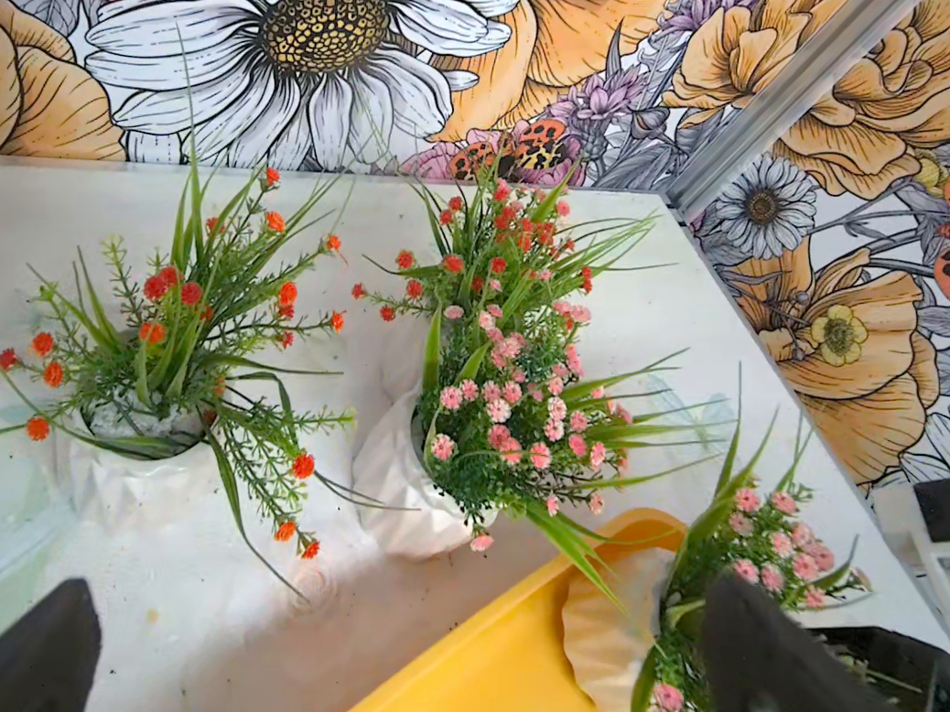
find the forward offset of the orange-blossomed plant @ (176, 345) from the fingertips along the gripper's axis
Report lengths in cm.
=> 16.9 centimeters or so.
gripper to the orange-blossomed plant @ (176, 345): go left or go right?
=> Looks like left.
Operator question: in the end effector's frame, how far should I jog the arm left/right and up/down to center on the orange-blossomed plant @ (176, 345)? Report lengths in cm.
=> It's 10.4 centimeters left and 6.4 centimeters down in the gripper's frame.
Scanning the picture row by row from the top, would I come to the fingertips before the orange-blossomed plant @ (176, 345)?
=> No.
